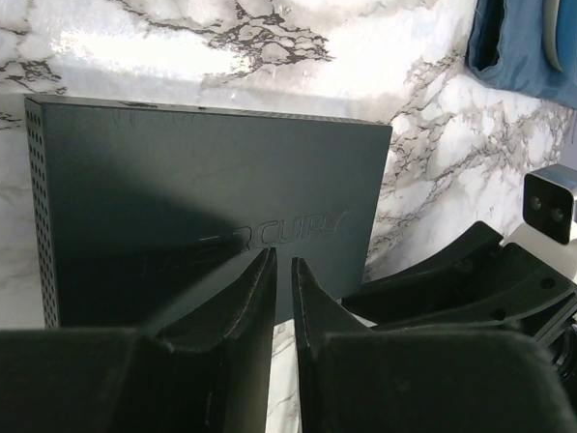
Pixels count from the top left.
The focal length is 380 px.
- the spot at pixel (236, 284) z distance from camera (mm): 109
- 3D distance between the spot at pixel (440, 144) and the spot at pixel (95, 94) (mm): 250
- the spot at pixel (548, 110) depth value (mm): 457
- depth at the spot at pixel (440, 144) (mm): 294
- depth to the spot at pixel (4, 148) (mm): 113
